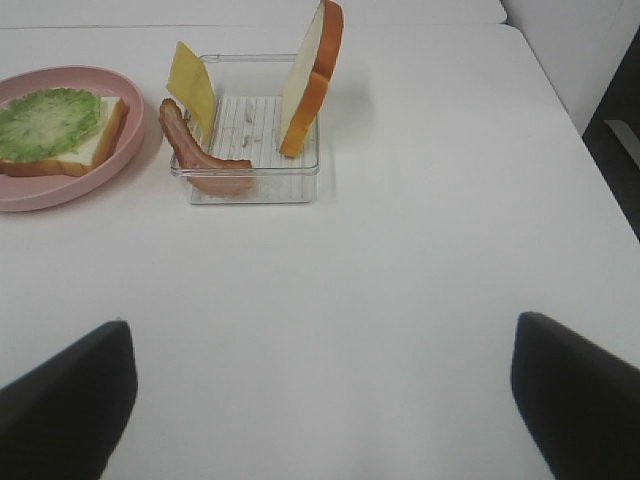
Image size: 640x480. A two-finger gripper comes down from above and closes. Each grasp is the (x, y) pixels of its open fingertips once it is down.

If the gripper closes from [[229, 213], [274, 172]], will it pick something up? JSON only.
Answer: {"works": true}

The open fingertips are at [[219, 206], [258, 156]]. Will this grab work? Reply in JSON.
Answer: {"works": true}

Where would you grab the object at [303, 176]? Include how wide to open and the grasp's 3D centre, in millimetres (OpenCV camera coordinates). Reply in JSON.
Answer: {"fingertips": [[226, 206], [253, 154]], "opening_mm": 72, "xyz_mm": [-75, -41, 475]}

